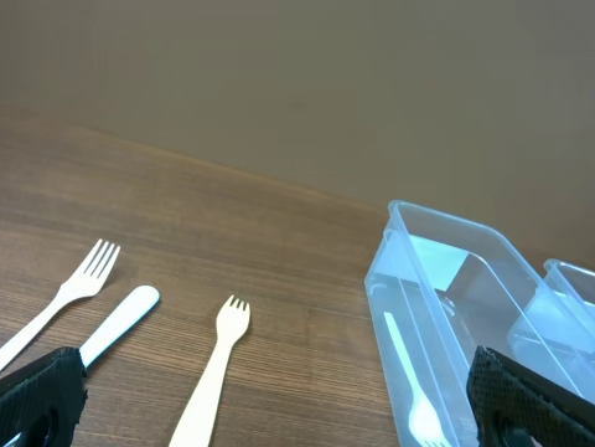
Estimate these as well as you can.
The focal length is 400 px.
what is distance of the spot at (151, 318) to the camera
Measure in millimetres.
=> about 317 millimetres
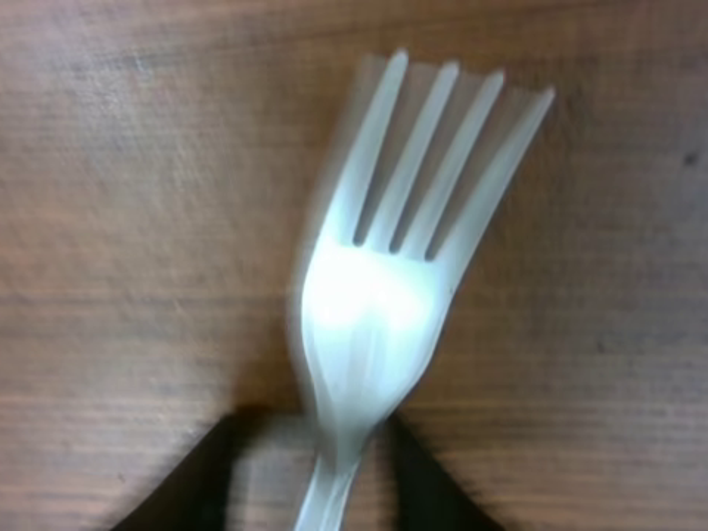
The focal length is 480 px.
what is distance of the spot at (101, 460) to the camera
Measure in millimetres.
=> about 105 millimetres
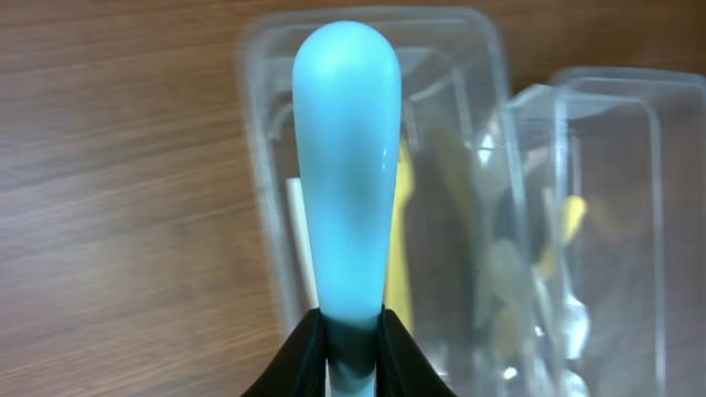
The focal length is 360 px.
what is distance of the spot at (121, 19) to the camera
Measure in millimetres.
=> about 227 millimetres
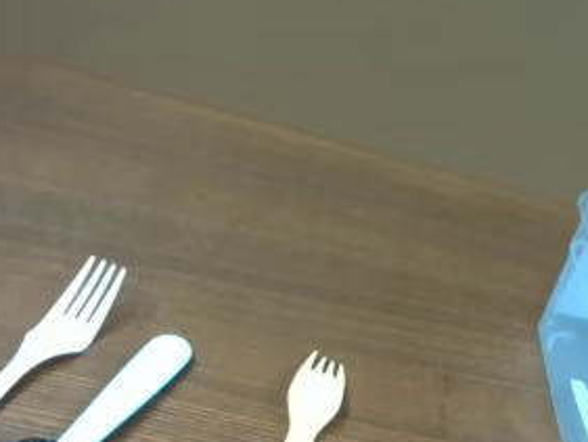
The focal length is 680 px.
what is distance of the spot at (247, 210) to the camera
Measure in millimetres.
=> about 488 millimetres
